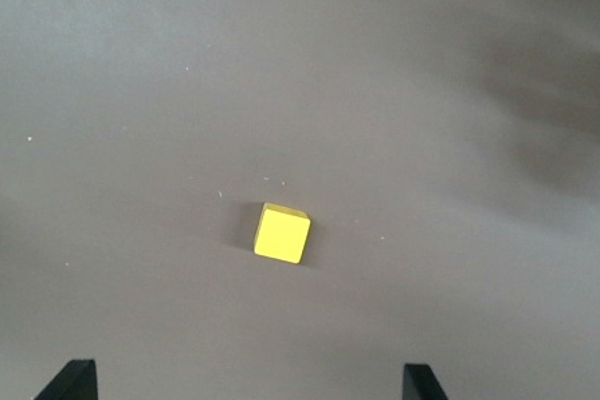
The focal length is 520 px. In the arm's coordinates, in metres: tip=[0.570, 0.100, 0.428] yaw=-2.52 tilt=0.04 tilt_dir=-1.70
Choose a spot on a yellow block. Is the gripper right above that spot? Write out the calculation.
Yellow block: pixel (283, 226)
Where the gripper would land: (265, 212)
Offset right in the image ≈ 0.020 m
Offset up in the image ≈ -0.014 m
Image right, in the arm's axes = (cos(yaw), sin(yaw)) = (cos(-2.52), sin(-2.52)) = (-0.813, -0.582)
Image up, in the arm's axes = (-sin(yaw), cos(yaw)) = (0.582, -0.813)
Move = offset right × image right + offset up × image up = 0.020 × (-0.813, -0.582) + (-0.014) × (0.582, -0.813) = (-0.024, 0.000) m
Goal = tip + move = (0.570, 0.100) + (-0.024, 0.000) = (0.546, 0.100) m
Distance to move = √((-0.024)² + 0.000²) = 0.024 m
Lined up (within 0.02 m)? 0.024 ≥ 0.02, so no
